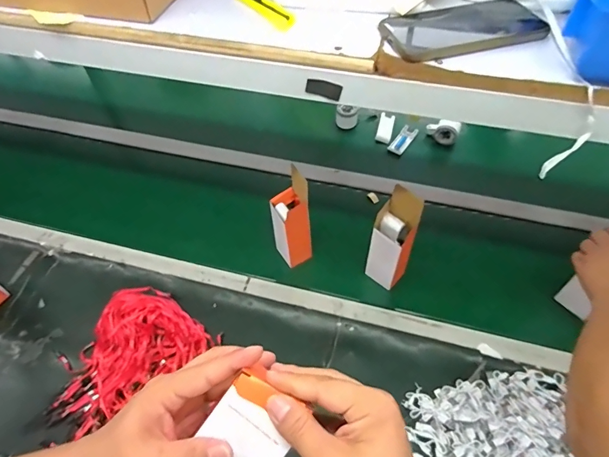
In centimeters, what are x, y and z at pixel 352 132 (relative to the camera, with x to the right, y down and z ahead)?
(13.4, -26.8, 113.5)

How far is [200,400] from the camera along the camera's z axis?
358 mm

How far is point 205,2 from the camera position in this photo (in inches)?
18.92

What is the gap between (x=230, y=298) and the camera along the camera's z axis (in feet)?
2.742

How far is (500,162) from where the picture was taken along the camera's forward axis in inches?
43.41

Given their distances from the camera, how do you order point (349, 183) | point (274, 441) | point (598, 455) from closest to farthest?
point (274, 441) → point (598, 455) → point (349, 183)

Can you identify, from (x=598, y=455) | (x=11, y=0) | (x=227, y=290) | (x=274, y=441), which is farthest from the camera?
(x=227, y=290)

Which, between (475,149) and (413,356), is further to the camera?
(475,149)

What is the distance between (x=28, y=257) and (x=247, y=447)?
0.867 meters

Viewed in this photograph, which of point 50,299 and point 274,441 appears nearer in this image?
point 274,441

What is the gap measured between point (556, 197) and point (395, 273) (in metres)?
0.657

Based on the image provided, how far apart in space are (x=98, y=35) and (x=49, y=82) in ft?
4.098

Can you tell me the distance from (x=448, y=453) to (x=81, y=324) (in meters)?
0.741

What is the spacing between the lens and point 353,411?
0.281m

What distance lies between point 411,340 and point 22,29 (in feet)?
2.507

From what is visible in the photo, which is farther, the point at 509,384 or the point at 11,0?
the point at 509,384

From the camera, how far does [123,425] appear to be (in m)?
0.308

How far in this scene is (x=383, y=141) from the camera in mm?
1091

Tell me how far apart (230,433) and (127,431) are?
0.076 m

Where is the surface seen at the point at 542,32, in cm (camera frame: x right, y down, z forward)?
(23.8, -19.5, 40.7)

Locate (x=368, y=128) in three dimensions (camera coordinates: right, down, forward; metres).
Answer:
(0.178, -0.279, 1.136)

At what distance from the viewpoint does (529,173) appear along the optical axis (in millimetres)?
1114

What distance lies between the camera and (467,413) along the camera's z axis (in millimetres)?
682
